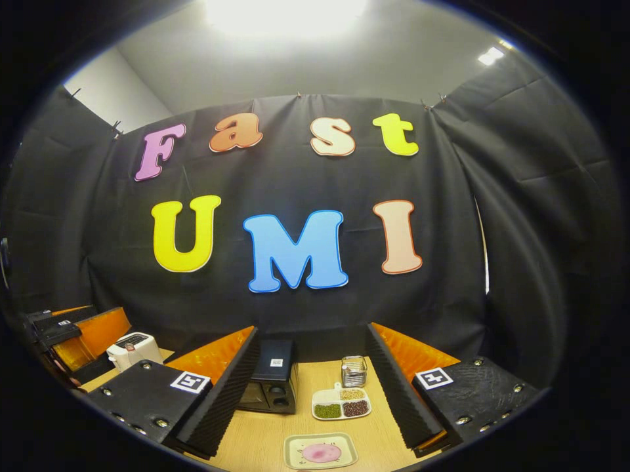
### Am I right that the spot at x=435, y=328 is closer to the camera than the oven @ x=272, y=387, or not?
no

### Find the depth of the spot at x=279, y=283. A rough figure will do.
The camera is 70 cm from the spot at x=279, y=283.

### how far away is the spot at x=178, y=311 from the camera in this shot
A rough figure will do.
Its depth is about 65 cm.

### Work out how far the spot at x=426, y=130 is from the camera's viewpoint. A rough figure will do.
The spot at x=426, y=130 sits about 89 cm away.

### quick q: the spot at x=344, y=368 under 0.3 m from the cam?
no

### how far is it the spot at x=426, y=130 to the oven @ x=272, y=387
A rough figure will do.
It comes to 136 cm.

